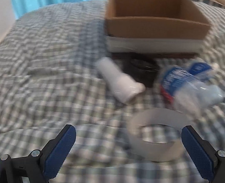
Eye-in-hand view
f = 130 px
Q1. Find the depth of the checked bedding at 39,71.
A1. 262 millimeters

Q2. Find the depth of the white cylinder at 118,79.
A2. 224 millimeters

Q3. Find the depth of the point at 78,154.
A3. 122 millimeters

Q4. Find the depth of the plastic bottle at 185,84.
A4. 168 millimeters

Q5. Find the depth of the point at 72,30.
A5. 344 millimeters

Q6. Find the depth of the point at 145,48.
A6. 253 millimeters

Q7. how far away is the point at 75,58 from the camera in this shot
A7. 271 millimeters

